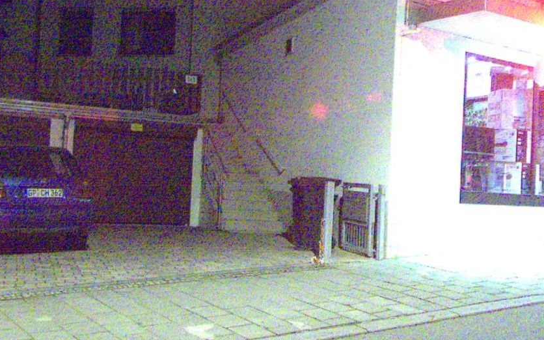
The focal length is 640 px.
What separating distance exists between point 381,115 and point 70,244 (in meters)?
4.69

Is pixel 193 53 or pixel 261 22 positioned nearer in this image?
pixel 261 22

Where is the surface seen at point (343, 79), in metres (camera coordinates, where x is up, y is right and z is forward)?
(1.39, 1.10, 10.46)

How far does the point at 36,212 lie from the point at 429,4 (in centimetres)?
587

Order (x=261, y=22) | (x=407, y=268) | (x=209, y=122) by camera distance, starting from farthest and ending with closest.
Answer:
(x=209, y=122) → (x=261, y=22) → (x=407, y=268)

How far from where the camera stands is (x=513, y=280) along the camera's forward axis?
26.0 ft

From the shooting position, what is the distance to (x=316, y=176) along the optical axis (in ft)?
32.8

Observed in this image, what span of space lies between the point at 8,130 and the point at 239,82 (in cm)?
554

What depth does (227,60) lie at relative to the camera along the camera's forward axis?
16.0 m

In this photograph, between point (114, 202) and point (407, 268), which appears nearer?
point (407, 268)

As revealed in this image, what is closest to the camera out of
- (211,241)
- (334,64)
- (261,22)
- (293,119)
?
(211,241)

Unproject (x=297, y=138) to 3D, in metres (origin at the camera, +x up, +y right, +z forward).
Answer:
(0.57, 0.43, 11.95)

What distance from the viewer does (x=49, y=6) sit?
60.2 ft

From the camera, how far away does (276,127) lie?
1295 centimetres

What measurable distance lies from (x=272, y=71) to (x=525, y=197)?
5087 millimetres

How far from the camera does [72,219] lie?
8.12m

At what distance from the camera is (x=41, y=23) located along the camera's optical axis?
18.3 meters

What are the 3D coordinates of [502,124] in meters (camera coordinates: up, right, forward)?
(0.76, 3.85, 11.57)

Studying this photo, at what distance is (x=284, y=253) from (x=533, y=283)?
2936 millimetres

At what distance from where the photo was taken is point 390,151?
9300 mm

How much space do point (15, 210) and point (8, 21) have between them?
12.4 metres

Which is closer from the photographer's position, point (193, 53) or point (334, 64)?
point (334, 64)

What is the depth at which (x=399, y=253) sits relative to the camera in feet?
30.2
